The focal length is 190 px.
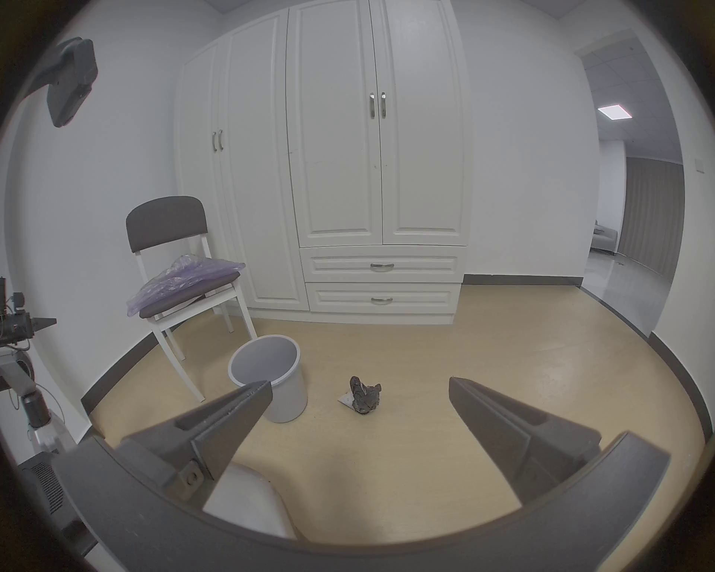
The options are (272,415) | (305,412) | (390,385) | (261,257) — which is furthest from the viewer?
(261,257)

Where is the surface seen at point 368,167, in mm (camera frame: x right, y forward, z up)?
(45, 721, 495)

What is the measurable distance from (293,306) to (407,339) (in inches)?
25.48

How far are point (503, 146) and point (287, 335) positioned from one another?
190.5 cm

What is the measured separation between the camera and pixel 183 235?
702 mm

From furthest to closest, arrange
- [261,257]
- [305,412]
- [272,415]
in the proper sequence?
[261,257] > [305,412] > [272,415]

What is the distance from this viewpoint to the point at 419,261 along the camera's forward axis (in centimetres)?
86.3

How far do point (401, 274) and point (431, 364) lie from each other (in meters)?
0.428

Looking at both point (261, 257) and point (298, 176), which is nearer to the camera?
point (298, 176)

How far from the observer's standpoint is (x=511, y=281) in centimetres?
138.6

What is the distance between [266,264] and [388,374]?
0.811 m

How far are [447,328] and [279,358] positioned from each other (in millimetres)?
842

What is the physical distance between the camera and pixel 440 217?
2.536 feet

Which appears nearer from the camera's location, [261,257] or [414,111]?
[414,111]

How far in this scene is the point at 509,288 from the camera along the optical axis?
4.426 ft

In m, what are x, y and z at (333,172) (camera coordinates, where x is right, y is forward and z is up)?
(-0.101, 0.745, 0.482)

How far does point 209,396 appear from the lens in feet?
2.005

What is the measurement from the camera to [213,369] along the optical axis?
74.8 centimetres

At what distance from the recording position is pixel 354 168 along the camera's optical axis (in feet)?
2.396

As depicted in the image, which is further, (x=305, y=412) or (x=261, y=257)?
(x=261, y=257)

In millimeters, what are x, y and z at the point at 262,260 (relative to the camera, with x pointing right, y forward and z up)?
(-507, 962, 142)

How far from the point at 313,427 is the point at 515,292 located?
1638mm

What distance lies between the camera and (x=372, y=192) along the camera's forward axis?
766mm
